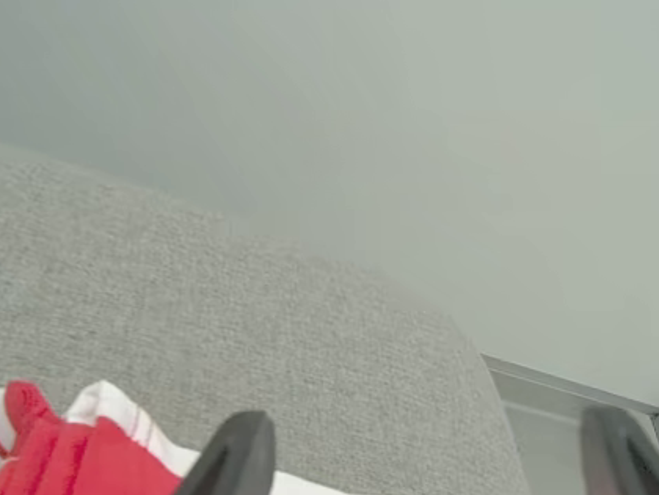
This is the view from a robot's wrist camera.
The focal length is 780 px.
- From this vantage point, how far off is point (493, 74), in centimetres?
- 67.2 cm
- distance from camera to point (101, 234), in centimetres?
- 34.8 cm
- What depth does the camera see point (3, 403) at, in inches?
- 8.9 in
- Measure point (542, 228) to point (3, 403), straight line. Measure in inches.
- 24.8 in
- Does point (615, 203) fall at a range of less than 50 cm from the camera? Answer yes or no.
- no
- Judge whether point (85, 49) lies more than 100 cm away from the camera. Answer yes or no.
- no
